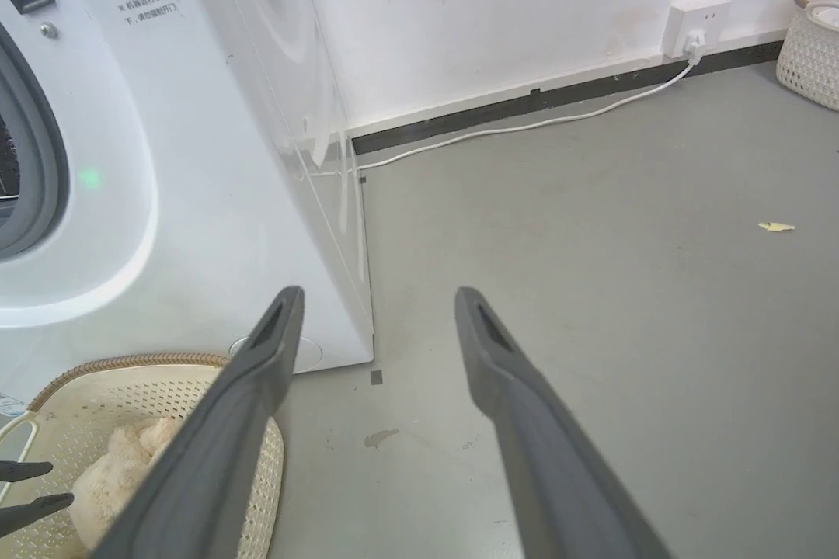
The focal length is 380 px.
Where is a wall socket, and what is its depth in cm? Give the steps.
Location: (699, 22)
Endpoints: (666, 29), (723, 29)
Size in pixels = 723 - 666 = 57 px
True size ≈ 10.8 cm
Distance = focal length × true size / size in pixels = 380 × 10.8 / 57 = 72.0 cm
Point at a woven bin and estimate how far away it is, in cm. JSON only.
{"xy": [119, 390], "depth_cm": 48.1}
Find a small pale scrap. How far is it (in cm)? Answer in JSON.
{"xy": [771, 226], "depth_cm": 52.3}
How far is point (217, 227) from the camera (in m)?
0.309
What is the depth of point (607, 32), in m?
0.695
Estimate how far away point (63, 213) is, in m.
0.319
